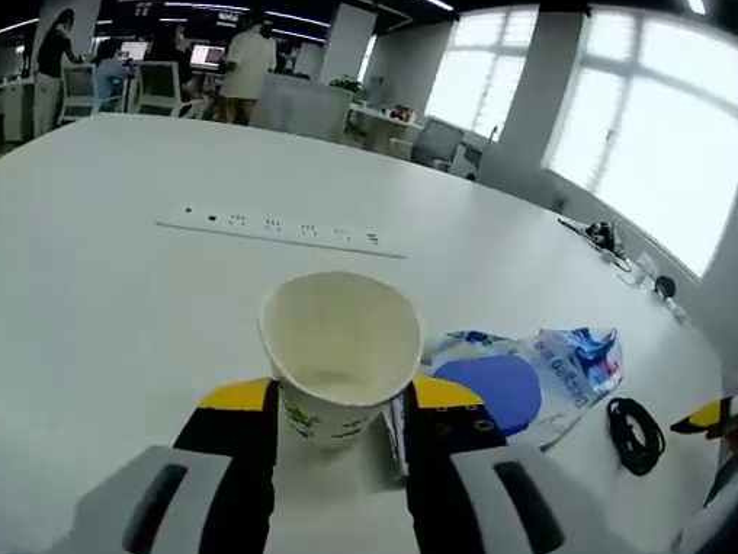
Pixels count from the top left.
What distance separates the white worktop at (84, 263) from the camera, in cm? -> 17.8 centimetres
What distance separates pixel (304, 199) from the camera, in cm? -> 42.1 centimetres
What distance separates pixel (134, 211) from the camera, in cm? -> 26.1 centimetres
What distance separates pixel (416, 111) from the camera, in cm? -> 422.8 centimetres
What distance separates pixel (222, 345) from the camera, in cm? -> 18.6 centimetres
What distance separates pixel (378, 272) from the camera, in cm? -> 32.6 centimetres
